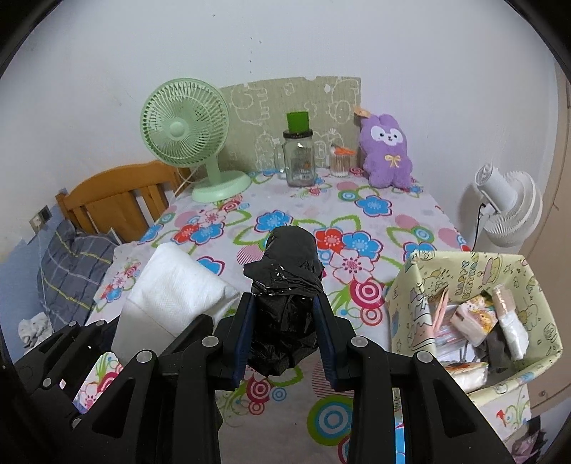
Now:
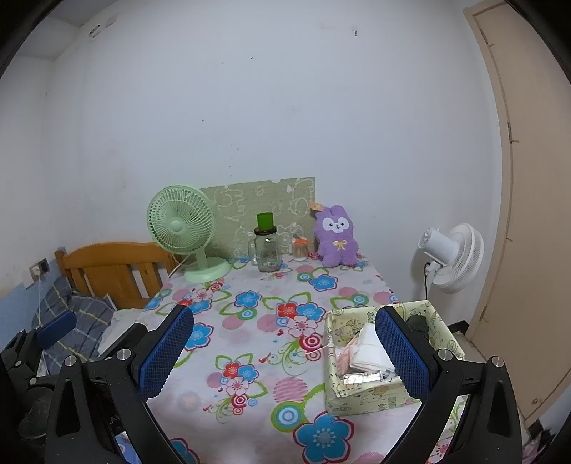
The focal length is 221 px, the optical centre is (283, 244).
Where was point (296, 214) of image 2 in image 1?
[335, 120]
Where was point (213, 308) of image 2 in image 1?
[226, 235]
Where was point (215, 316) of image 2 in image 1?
[228, 246]
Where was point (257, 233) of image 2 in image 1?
[287, 136]
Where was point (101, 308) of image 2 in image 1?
[103, 246]
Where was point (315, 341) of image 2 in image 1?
[372, 292]
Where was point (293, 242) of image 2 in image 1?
[332, 152]
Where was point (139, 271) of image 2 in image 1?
[143, 196]
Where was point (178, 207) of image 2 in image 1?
[180, 105]
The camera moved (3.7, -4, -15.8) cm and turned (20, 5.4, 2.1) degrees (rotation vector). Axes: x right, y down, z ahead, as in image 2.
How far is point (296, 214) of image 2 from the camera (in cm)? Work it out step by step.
In image 1: (335, 120)
Lens distortion: too large to triangulate
Estimated depth ~ 79.9 cm
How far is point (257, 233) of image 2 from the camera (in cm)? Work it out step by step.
In image 1: (287, 136)
Lens distortion: too large to triangulate
Estimated depth ~ 68.0 cm
